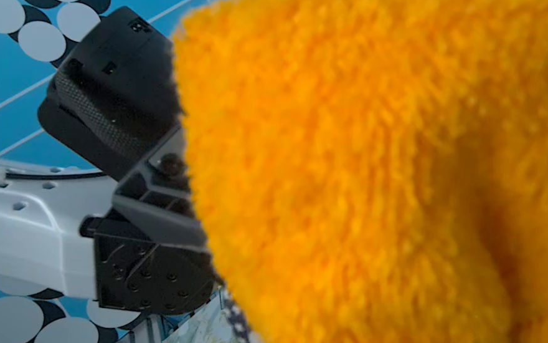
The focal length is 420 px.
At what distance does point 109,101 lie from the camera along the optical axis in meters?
0.234

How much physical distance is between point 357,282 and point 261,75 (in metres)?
0.028

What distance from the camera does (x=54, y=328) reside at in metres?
0.745

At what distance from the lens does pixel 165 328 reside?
727 mm

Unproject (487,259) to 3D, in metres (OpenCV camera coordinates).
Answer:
(0.027, 0.011, 0.048)

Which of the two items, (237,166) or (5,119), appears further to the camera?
(5,119)

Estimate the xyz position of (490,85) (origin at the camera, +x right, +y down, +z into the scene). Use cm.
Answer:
(2.5, -0.9, 4.4)

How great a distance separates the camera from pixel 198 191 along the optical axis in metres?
0.066

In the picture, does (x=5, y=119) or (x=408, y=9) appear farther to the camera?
(x=5, y=119)

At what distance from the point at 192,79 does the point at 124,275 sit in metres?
0.226

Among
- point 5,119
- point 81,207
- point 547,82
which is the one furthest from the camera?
point 5,119

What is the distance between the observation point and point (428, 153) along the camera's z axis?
47mm

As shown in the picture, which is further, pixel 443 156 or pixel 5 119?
pixel 5 119

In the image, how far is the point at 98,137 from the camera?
240 mm

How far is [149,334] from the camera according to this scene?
734 mm

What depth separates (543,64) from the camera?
0.042 m

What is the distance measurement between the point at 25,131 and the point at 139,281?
1.704 feet

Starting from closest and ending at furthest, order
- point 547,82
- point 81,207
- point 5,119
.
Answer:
1. point 547,82
2. point 81,207
3. point 5,119

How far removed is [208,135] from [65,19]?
69.6 cm

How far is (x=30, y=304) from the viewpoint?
72.6cm

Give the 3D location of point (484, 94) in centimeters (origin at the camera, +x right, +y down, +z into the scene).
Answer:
(2.5, -0.9, 4.5)
